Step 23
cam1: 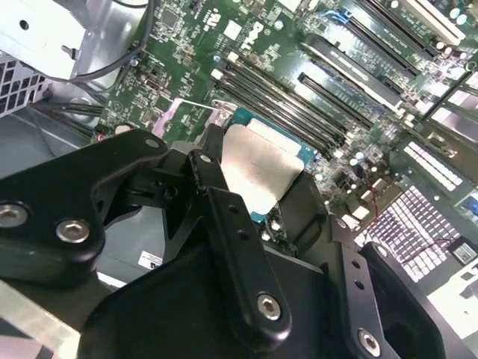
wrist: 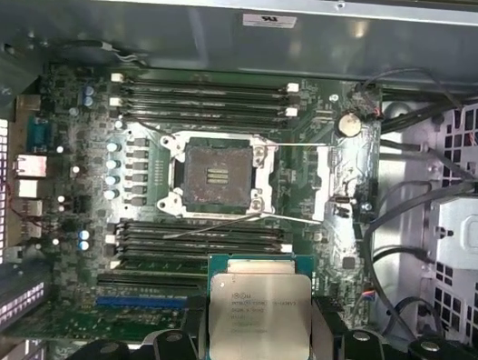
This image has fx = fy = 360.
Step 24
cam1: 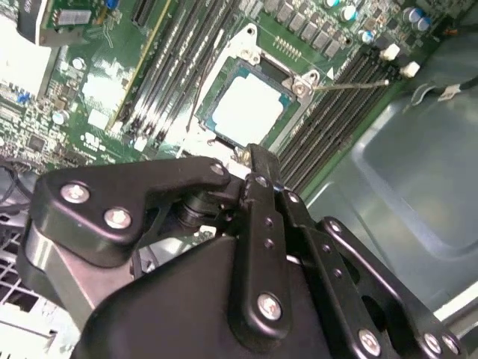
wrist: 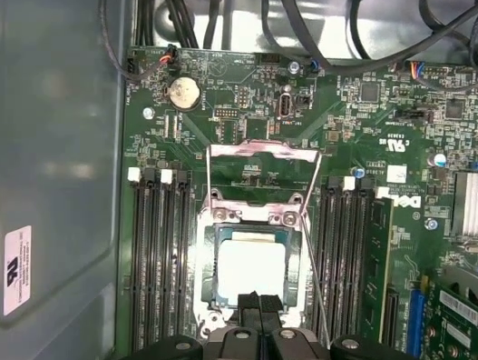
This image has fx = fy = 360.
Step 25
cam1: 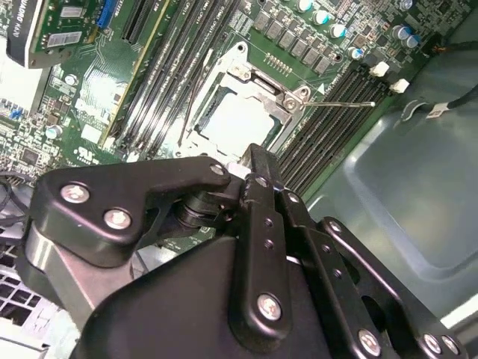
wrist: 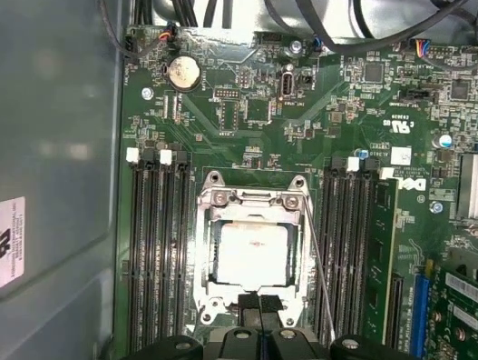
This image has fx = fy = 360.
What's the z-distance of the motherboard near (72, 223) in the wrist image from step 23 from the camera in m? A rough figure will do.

0.32 metres.

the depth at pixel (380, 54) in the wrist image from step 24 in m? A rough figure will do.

0.25 metres.

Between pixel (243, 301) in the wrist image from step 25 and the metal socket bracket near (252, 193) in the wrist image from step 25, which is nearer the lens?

Pixel (243, 301) in the wrist image from step 25.

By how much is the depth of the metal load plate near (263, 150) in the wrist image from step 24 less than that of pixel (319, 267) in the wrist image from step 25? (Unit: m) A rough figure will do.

0.05 metres.

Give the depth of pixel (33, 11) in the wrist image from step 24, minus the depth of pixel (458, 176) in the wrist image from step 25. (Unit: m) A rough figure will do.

-0.11 metres.

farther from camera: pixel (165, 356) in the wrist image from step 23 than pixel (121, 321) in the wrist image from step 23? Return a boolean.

False

